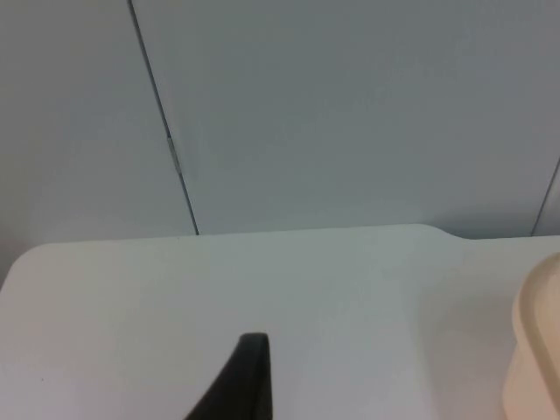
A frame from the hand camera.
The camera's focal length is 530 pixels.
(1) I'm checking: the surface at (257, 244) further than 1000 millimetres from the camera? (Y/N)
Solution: N.
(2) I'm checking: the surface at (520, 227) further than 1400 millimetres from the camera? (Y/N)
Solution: N.
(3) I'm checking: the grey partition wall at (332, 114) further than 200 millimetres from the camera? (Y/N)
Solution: Y.
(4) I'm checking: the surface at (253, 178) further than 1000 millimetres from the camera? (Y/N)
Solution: N.
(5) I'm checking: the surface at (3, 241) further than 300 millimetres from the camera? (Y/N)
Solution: Y.
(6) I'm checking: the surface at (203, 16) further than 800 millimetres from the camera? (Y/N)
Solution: N.
